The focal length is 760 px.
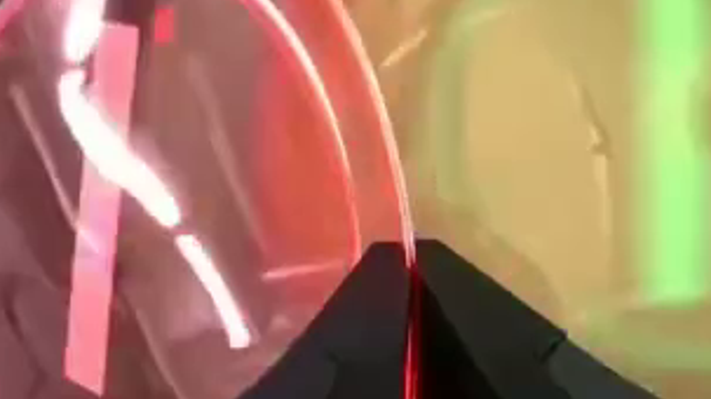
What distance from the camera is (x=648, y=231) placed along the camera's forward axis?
157 mm

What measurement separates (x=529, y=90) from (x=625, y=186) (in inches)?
1.19

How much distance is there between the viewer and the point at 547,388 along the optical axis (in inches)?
2.62

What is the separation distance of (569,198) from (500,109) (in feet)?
0.084

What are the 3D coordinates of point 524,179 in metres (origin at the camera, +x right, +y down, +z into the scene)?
(0.037, -0.005, 0.168)

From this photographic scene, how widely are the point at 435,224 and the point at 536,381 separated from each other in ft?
0.342

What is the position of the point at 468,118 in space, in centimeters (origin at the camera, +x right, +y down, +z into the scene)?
(2.6, -1.9, 17.5)

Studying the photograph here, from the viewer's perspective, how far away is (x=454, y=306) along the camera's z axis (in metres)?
0.084

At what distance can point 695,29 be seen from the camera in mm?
164

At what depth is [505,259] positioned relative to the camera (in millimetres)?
165

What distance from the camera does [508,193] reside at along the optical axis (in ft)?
0.554

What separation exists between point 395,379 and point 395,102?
11.8 centimetres

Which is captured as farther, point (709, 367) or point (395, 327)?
point (709, 367)

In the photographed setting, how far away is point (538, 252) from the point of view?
163 millimetres

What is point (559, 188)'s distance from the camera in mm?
166

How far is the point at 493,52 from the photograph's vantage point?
0.581 feet

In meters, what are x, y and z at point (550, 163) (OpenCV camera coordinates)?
(0.042, -0.008, 0.168)
